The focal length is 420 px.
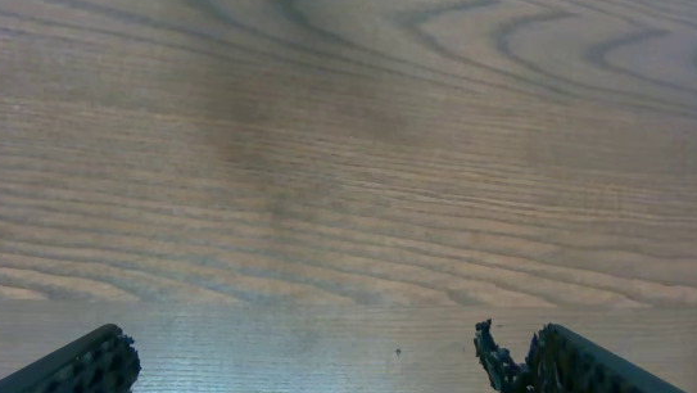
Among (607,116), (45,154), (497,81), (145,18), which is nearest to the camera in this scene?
(45,154)

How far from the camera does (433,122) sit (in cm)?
37.1

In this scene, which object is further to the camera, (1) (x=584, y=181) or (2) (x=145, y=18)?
(1) (x=584, y=181)

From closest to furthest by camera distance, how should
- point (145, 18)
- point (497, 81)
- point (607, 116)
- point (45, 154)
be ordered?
1. point (45, 154)
2. point (145, 18)
3. point (497, 81)
4. point (607, 116)

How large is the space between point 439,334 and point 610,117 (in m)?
0.276

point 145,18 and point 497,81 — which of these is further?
point 497,81

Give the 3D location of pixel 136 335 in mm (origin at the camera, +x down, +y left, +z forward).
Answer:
(99, 151, 289)

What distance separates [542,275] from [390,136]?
0.183 metres

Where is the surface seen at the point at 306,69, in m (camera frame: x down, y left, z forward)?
(-0.106, 0.036, 0.350)

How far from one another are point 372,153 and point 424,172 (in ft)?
0.158

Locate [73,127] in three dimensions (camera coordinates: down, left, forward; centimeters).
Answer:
(-5.1, 20.3, 30.0)

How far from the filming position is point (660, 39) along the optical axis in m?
0.450

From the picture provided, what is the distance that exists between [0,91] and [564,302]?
19.04 inches

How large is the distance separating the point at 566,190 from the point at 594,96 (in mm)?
104

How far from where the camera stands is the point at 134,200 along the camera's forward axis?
0.992 feet

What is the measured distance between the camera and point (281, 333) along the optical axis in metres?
0.313

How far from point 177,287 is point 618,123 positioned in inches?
17.04

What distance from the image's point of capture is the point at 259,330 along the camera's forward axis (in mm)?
310

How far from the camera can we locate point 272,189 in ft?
1.077

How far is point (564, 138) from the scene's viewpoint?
402 mm

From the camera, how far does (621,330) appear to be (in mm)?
385

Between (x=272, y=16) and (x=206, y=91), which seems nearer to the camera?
(x=206, y=91)

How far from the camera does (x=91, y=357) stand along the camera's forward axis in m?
0.080
